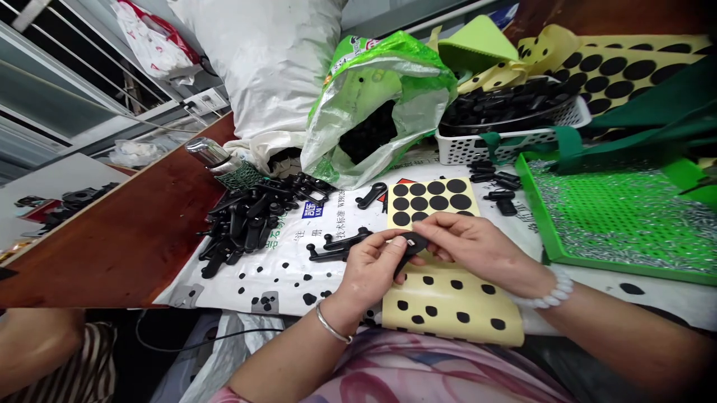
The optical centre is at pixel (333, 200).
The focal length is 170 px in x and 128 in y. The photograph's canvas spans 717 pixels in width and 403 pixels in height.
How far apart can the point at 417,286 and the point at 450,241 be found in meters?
0.114

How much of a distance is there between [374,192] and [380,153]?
0.110 metres

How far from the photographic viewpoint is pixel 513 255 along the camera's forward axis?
0.484 ft

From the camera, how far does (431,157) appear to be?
0.424 meters

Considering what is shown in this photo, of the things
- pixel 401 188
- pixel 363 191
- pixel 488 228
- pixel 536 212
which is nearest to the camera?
pixel 488 228

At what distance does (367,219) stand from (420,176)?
0.180 metres

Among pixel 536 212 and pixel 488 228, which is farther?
pixel 536 212

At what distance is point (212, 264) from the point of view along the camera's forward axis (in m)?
0.355

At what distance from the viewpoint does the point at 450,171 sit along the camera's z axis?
1.207 ft

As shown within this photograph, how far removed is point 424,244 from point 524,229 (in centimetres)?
18.1

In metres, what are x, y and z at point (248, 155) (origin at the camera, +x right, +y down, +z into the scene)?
(-0.224, -0.157, 0.462)

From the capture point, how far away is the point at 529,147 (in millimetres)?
297

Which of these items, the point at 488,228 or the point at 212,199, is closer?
the point at 488,228

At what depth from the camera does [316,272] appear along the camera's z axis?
0.991 ft

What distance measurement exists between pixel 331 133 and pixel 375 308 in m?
0.350

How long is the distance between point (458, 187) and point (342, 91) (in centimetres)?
28.9

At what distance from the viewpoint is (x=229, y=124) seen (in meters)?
0.575

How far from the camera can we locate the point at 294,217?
1.400 ft

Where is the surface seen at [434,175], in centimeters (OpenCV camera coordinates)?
(21.9, -7.2, 37.6)

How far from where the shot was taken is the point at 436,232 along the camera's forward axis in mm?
185

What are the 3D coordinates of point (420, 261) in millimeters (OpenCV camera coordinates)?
(105, 98, 210)

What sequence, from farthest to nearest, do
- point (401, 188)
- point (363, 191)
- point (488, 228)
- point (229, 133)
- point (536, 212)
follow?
point (229, 133), point (363, 191), point (401, 188), point (536, 212), point (488, 228)

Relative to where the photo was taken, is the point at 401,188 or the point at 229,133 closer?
the point at 401,188
